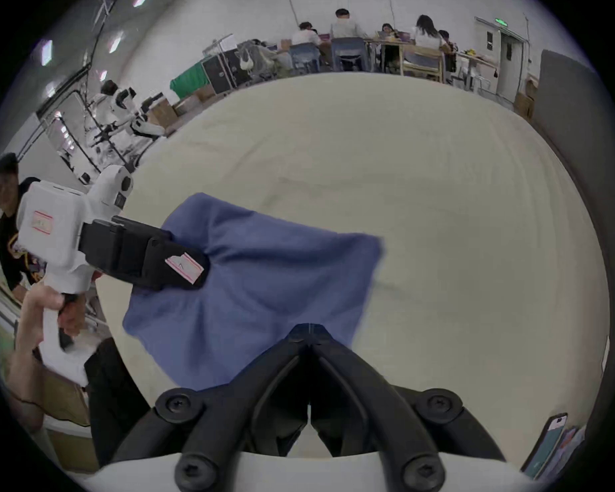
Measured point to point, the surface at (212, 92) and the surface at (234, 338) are 830 centimetres apart.
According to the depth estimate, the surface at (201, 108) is 422 centimetres from the camera.
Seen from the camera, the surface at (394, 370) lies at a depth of 13 centimetres.
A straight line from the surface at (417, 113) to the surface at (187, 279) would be 60 centimetres long.
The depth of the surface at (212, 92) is 497 centimetres.
